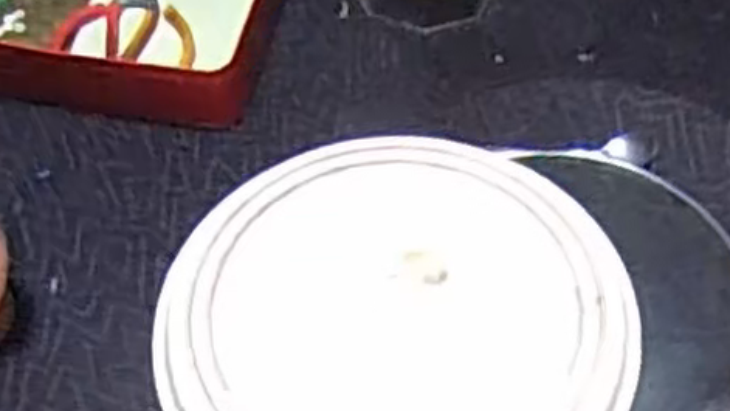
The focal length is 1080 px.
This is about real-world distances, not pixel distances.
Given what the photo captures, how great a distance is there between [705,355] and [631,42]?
0.282 metres

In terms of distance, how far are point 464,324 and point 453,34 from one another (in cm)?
28.0

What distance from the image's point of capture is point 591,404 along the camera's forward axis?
2.142ft

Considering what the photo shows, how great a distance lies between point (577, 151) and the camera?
2.654 ft

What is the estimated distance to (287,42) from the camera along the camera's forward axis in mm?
867

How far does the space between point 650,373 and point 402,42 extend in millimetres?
329

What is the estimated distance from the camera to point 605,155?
80.6 cm

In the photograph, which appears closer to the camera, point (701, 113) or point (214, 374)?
point (214, 374)

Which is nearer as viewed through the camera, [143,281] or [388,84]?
[143,281]

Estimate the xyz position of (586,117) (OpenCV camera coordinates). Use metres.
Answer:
(0.169, -0.067, 0.829)

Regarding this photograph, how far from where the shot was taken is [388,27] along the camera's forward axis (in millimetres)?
877

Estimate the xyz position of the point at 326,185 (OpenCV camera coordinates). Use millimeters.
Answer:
(-27, -14, 755)

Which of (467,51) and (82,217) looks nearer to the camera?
(82,217)

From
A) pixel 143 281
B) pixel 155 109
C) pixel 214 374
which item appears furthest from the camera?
pixel 155 109

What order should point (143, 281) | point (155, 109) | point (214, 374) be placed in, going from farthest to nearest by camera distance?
point (155, 109), point (143, 281), point (214, 374)

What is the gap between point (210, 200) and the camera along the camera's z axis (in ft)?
2.543

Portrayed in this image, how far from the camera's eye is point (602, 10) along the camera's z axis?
899 mm

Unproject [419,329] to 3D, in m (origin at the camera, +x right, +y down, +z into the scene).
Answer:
(0.035, 0.080, 0.691)

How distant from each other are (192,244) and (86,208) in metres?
0.096

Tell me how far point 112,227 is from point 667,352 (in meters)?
0.393

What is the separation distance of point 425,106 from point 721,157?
0.731 feet

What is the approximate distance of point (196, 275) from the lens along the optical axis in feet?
2.342

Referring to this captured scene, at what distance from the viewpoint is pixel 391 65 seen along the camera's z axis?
85.6 cm
